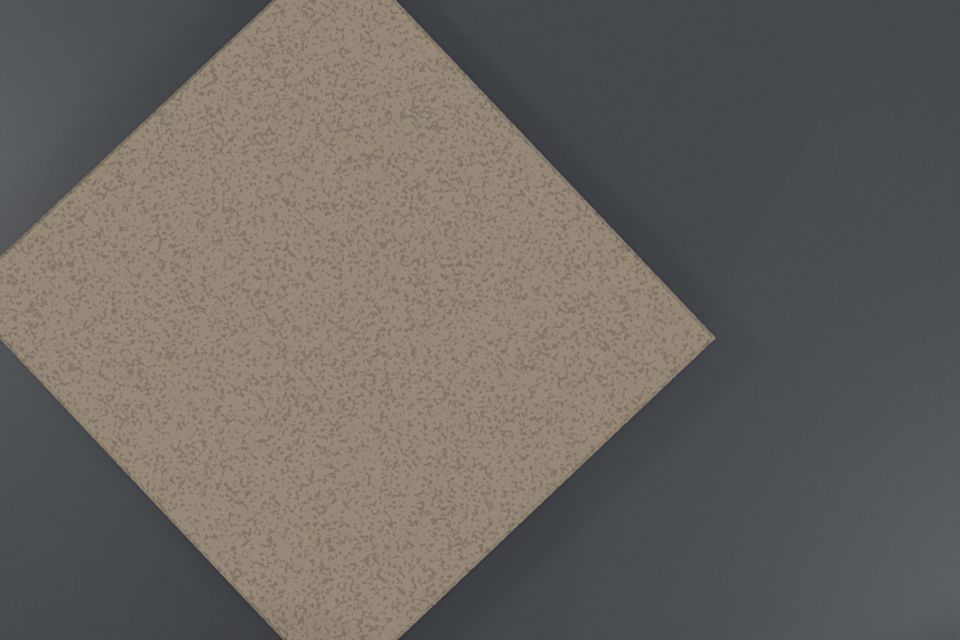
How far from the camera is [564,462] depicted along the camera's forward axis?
31.6cm

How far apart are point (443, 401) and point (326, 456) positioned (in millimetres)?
27

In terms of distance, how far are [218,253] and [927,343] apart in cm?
15.6

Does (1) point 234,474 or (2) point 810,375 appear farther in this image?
(2) point 810,375

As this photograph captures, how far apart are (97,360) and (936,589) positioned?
0.619ft

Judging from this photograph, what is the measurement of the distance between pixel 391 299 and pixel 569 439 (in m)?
0.047

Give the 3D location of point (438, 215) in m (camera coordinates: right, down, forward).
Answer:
(-0.009, -0.022, 0.317)

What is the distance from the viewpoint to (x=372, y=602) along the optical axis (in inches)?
12.41

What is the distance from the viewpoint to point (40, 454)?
33.8cm

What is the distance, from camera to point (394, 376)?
31.6 cm

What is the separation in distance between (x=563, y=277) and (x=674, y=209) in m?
0.038

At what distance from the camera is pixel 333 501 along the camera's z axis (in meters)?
0.316

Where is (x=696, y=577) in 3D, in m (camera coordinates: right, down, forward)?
(0.048, 0.057, 0.338)

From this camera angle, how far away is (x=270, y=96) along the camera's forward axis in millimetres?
317

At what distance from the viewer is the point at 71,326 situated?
316mm

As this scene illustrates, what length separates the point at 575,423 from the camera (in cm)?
31.6

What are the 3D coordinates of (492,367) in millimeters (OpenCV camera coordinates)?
(3, 10, 316)

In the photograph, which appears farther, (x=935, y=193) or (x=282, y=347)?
(x=935, y=193)

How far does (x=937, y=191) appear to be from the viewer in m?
0.339

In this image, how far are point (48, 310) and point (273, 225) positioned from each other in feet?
0.164

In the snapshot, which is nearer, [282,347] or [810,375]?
[282,347]
